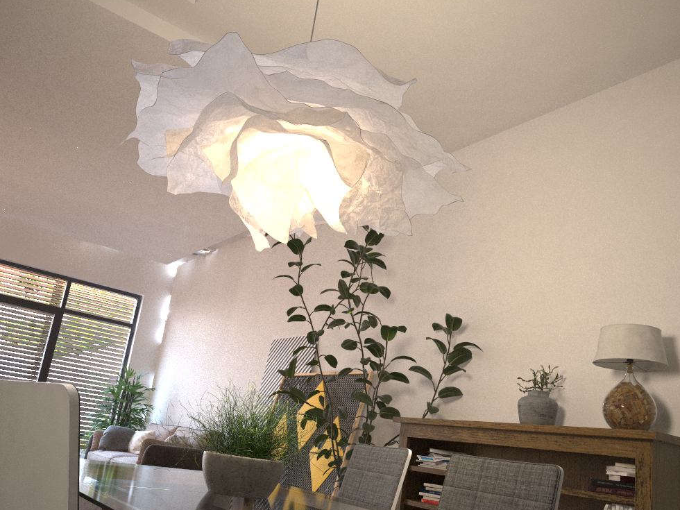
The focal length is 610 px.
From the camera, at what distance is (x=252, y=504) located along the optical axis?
1.53m

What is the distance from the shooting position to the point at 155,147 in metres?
2.10

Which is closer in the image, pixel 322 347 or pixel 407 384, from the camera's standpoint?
pixel 407 384

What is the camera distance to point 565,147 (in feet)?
14.7

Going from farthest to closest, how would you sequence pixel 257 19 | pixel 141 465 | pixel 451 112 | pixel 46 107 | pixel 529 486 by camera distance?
pixel 46 107 → pixel 451 112 → pixel 257 19 → pixel 141 465 → pixel 529 486

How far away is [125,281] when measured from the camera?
9.94 m

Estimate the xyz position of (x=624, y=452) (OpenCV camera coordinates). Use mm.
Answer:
(1438, 994, 3039)

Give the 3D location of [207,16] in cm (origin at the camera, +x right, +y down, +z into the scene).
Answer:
(-89, -159, 422)

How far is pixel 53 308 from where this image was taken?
30.6 ft

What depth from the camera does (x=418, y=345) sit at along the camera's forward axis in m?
5.10

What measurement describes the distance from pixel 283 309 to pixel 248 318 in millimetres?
837

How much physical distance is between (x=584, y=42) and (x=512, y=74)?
0.53m

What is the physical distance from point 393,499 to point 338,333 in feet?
12.8

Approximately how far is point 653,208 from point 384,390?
8.54ft

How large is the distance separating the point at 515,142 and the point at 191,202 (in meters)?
3.87

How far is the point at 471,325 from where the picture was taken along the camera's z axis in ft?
15.4

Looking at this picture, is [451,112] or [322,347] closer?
[451,112]

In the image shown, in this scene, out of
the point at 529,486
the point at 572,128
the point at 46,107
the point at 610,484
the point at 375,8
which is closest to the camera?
the point at 529,486

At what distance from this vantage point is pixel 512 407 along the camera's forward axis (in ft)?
13.7

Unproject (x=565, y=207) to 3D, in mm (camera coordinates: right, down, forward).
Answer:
(1579, -334, 4326)

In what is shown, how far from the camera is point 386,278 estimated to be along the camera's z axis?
573 cm

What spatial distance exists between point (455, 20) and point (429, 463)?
2.90m

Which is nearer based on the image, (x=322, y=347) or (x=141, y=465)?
(x=141, y=465)
